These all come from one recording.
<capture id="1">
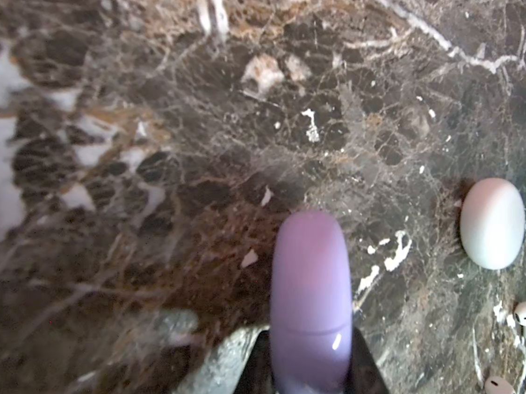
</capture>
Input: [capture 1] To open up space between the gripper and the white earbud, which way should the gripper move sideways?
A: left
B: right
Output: A
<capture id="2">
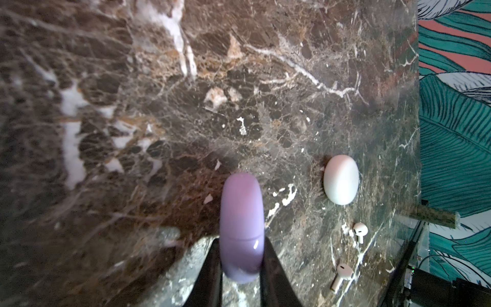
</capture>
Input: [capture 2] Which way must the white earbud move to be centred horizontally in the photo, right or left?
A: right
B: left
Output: B
